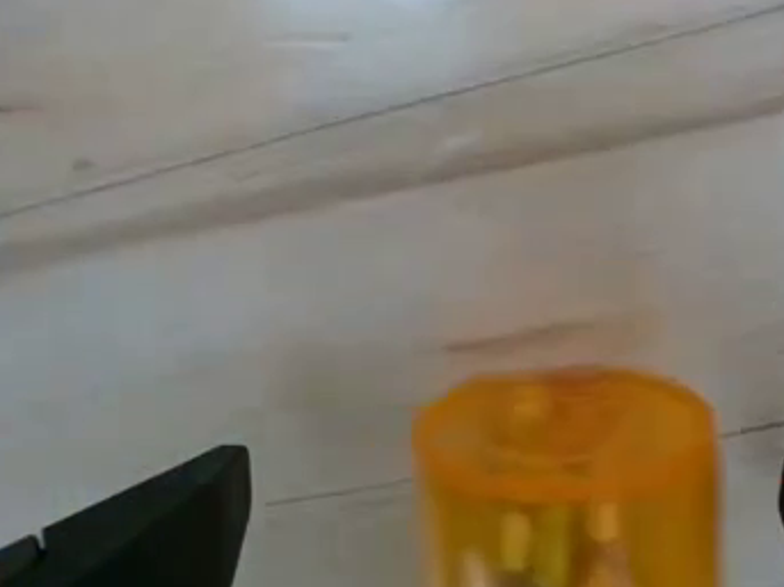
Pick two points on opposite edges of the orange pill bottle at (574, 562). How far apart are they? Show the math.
Physical size ≈ 4.8 cm
Edge pixels: (428, 565), (718, 560)
Size in pixels = √((718 - 428)² + (565 - 560)²) = 290 px
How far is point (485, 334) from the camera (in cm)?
11.8
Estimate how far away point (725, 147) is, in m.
0.104
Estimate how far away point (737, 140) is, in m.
0.104
